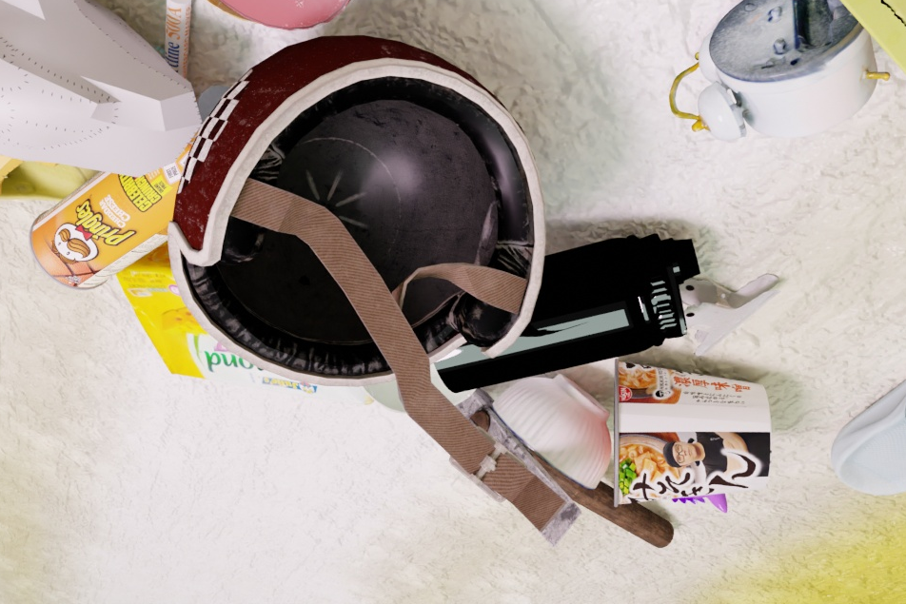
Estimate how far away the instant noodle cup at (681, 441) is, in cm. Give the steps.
Edges: (613, 432), (770, 432)
True size across the view ≈ 13.2 cm
Apparent size = 770 − 613 = 157 px
Focal length ≈ 870 px
Depth = focal length × true size ÷ apparent size = 870 × 13.2 ÷ 157 = 73.1 cm
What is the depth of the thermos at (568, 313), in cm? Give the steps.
Edges: (436, 364), (681, 306)
True size across the view ≈ 18.8 cm
Apparent size = √((681 − 436)² + (364 − 306)²) = 252 px
Depth = focal length × true size ÷ apparent size = 870 × 18.8 ÷ 252 = 64.9 cm
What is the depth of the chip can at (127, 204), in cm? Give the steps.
Edges: (29, 239), (227, 88)
True size across the view ≈ 19.4 cm
Apparent size = √((227 − 29)² + (239 − 88)²) = 249 px
Depth = focal length × true size ÷ apparent size = 870 × 19.4 ÷ 249 = 67.8 cm
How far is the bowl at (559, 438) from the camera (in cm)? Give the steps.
Edges: (502, 391), (606, 474)
True size across the view ≈ 11.9 cm
Apparent size = √((606 − 502)² + (474 − 391)²) = 133 px
Depth = focal length × true size ÷ apparent size = 870 × 11.9 ÷ 133 = 77.8 cm
